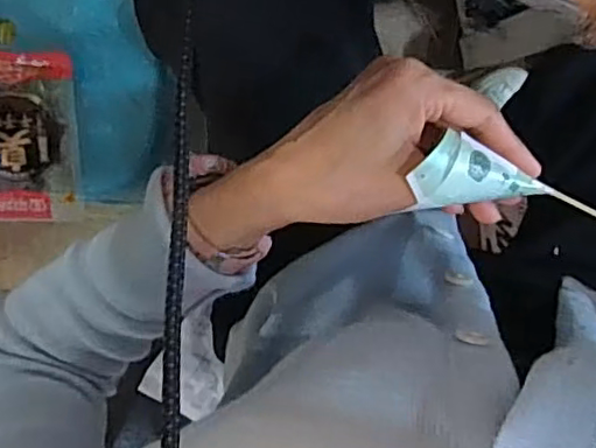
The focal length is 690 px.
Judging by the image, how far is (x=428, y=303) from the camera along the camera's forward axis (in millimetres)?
373

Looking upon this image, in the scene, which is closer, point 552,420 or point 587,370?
point 552,420

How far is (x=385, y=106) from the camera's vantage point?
1.010 ft

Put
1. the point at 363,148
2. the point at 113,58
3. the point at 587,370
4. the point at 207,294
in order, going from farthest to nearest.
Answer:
the point at 113,58 > the point at 207,294 > the point at 363,148 > the point at 587,370

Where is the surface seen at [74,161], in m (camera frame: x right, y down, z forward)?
(-0.190, -0.053, 0.587)

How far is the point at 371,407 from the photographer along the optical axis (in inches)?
9.70

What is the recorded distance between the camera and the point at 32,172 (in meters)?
0.575

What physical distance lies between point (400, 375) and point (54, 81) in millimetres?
431

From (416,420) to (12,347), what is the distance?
0.235 metres

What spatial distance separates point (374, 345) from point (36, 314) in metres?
0.195

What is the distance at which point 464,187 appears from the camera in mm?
324

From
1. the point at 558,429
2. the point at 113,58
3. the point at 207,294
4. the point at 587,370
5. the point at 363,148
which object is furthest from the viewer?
the point at 113,58

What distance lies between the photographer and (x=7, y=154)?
0.564m

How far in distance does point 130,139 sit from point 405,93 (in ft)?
1.130

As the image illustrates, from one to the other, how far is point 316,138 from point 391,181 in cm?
3.9

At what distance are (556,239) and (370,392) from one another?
1.333 feet

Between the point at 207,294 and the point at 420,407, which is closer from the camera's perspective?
the point at 420,407

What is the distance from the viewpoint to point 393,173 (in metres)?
0.317

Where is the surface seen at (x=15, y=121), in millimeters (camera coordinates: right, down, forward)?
(-228, -82, 558)

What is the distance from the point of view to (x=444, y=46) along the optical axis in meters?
1.011

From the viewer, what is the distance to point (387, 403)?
0.248 metres

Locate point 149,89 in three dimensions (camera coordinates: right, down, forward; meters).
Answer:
(-0.127, -0.115, 0.593)

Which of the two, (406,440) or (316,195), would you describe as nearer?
(406,440)
